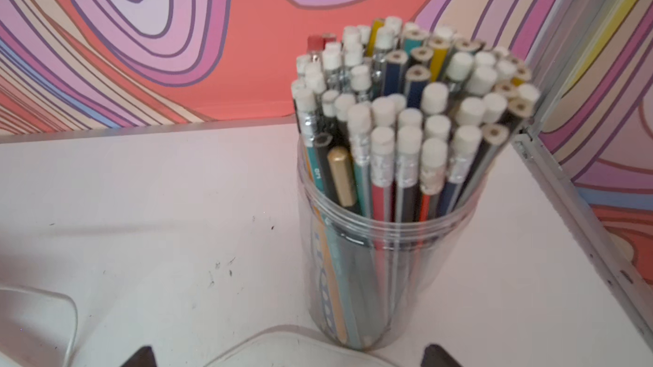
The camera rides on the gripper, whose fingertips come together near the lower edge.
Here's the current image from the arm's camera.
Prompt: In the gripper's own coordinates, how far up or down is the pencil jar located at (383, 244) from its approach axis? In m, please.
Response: 0.011 m up

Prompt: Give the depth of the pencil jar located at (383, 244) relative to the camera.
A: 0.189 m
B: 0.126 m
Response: B

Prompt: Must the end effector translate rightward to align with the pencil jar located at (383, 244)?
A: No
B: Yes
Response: B

